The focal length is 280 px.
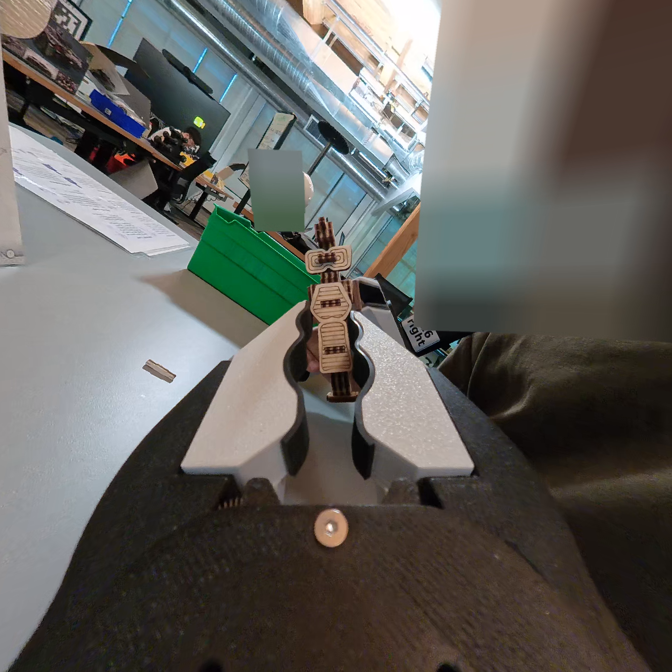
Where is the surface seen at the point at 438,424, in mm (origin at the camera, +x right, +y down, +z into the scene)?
(27, 23, 74)

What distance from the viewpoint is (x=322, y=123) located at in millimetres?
2831

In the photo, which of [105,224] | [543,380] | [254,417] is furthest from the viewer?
[105,224]

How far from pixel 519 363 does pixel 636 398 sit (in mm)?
97

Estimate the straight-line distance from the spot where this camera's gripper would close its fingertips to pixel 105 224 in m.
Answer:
0.38

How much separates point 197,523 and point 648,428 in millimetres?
279

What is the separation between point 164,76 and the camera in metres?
4.56

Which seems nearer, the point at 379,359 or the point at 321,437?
the point at 379,359

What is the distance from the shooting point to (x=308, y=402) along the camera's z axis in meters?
0.32

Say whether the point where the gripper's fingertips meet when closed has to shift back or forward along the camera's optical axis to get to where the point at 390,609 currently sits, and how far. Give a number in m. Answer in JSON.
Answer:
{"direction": "back", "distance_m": 0.111}

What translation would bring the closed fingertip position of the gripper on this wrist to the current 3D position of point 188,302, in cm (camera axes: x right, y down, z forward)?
(-17.2, -2.5, 17.4)

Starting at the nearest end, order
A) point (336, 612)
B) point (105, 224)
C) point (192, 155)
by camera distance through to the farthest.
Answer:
point (336, 612), point (105, 224), point (192, 155)

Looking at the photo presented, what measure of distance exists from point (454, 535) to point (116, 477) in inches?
2.78

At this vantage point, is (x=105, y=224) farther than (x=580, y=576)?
Yes

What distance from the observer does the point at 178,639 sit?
39 millimetres

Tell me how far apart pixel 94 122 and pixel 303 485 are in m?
2.86

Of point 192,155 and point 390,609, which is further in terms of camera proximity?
point 192,155

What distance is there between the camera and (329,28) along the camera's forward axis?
3678 millimetres

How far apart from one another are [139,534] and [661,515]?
0.26m

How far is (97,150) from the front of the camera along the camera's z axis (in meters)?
2.40

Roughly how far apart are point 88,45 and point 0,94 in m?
2.56

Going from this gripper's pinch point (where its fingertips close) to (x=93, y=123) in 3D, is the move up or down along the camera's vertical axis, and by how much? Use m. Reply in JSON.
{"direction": "up", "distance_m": 1.434}

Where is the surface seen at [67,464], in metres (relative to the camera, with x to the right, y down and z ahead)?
(-0.114, 0.055, 0.120)

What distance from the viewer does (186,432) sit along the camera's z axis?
2.81 inches

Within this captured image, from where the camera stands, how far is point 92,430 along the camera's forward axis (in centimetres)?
13.8

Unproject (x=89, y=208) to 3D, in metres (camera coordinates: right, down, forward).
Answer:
(-0.316, -0.164, 0.362)

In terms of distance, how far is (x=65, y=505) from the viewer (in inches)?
4.26
